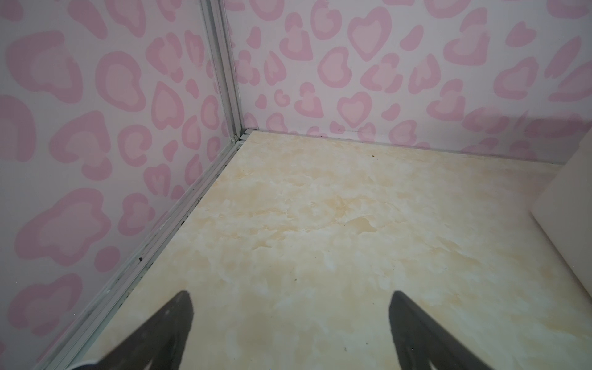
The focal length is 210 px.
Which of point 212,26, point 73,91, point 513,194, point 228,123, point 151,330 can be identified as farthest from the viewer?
point 228,123

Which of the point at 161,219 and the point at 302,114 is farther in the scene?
the point at 302,114

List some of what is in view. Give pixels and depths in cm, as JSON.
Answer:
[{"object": "beige marble-look tabletop", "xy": [320, 224], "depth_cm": 30.8}]

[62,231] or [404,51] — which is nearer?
[62,231]

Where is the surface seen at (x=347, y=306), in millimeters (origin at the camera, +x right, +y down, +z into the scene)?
(66, 125, 228)

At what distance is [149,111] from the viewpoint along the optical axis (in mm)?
330

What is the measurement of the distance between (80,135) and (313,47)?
39.7 centimetres

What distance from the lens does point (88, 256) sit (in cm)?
27.6

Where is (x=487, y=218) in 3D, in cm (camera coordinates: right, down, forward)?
(29.3, 4.6, 30.3)

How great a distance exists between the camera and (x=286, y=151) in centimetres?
44.9

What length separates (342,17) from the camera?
0.37 metres

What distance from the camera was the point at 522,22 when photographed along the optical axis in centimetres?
31.9

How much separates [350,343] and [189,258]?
0.699ft

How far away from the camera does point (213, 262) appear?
0.27m

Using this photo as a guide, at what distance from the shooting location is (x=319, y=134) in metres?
0.52

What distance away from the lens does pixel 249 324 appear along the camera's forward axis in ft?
0.72

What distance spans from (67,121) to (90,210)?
0.346ft

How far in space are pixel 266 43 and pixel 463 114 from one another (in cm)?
42.2
